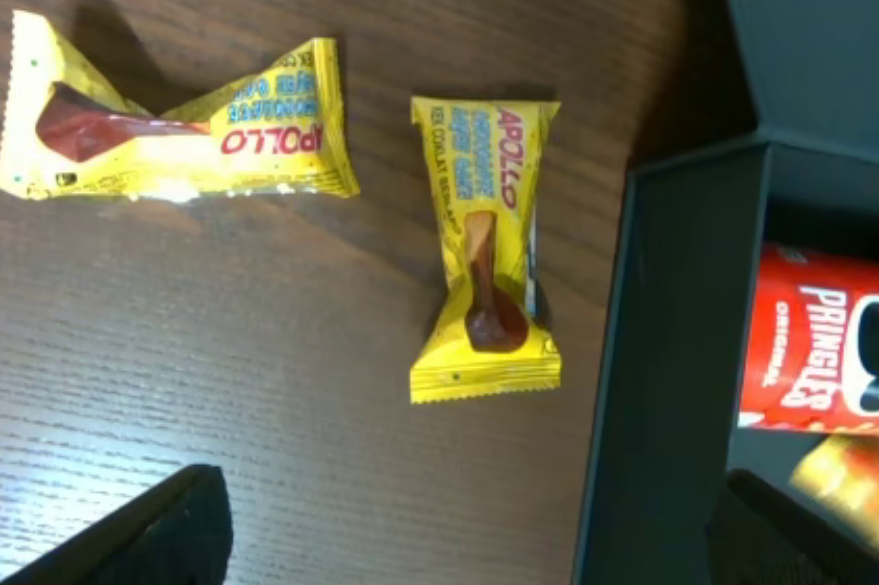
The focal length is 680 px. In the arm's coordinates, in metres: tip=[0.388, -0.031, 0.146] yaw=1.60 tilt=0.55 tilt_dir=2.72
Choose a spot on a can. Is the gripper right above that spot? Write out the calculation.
Can: at (869, 334)
Where the gripper would land: (351, 369)
Offset right in the image ≈ 0.154 m
Offset up in the image ≈ 0.017 m
Image right, in the arm's axes = (cos(yaw), sin(yaw)) = (cos(1.60), sin(1.60)) = (-0.029, 1.000)
Image up, in the arm's axes = (-sin(yaw), cos(yaw)) = (-1.000, -0.029)
Move = offset right · image right + offset up · image up = 0.154 · (-0.029, 1.000) + 0.017 · (-1.000, -0.029) = (-0.021, 0.154) m
Goal = tip + move = (0.388, -0.031) + (-0.021, 0.154) = (0.367, 0.123) m
Distance to move = √((-0.021)² + 0.154²) = 0.155 m
Lined up (within 0.02 m)? 0.155 ≥ 0.02, so no
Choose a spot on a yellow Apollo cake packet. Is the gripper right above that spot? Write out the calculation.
Yellow Apollo cake packet: at (248, 140)
Where the gripper would land: (351, 369)
Offset right in the image ≈ -0.036 m
Offset up in the image ≈ 0.075 m
Image right, in the arm's axes = (cos(yaw), sin(yaw)) = (cos(1.60), sin(1.60)) = (-0.029, 1.000)
Image up, in the arm's axes = (-sin(yaw), cos(yaw)) = (-1.000, -0.029)
Move = offset right · image right + offset up · image up = -0.036 · (-0.029, 1.000) + 0.075 · (-1.000, -0.029) = (-0.074, -0.038) m
Goal = tip + move = (0.388, -0.031) + (-0.074, -0.038) = (0.314, -0.069) m
Distance to move = √((-0.074)² + (-0.038)²) = 0.083 m
Lined up (within 0.02 m)? 0.083 ≥ 0.02, so no
